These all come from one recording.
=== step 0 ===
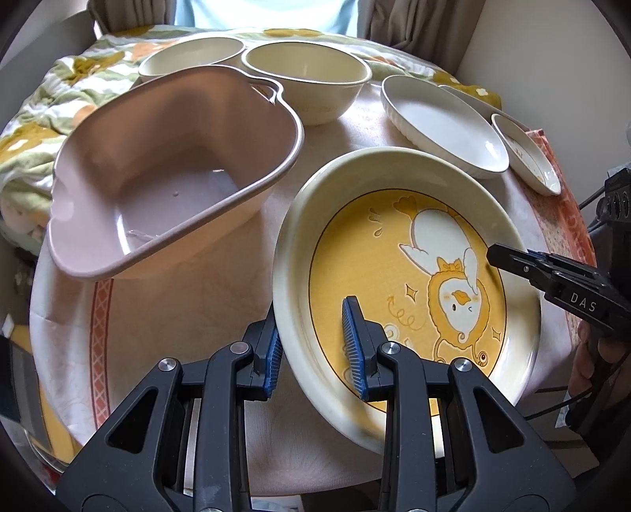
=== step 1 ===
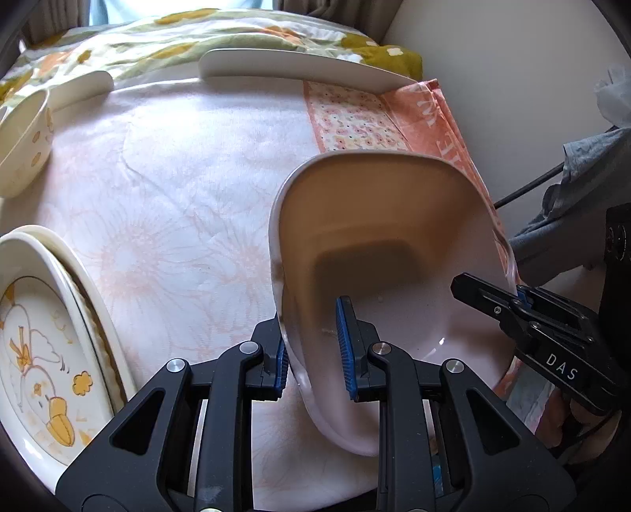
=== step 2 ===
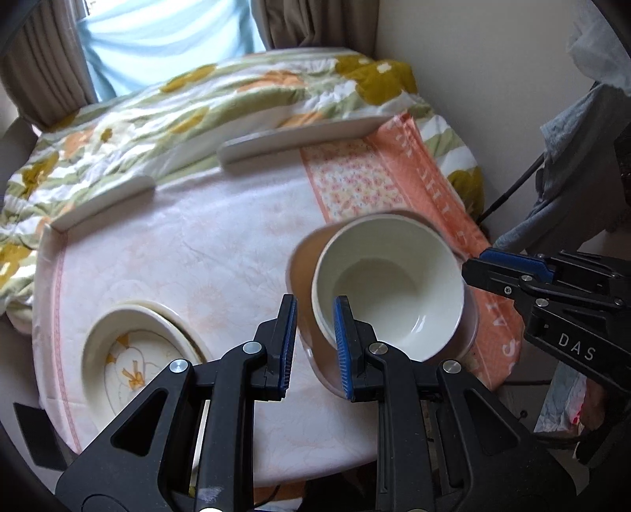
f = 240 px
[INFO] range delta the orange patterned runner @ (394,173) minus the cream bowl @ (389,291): 152mm
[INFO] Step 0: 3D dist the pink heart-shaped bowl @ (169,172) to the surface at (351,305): 168mm
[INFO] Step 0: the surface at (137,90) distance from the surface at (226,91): 77mm
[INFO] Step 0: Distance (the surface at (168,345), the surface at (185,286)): 38mm
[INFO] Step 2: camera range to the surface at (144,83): 923mm
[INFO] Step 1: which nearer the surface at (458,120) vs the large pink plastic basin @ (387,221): the large pink plastic basin @ (387,221)
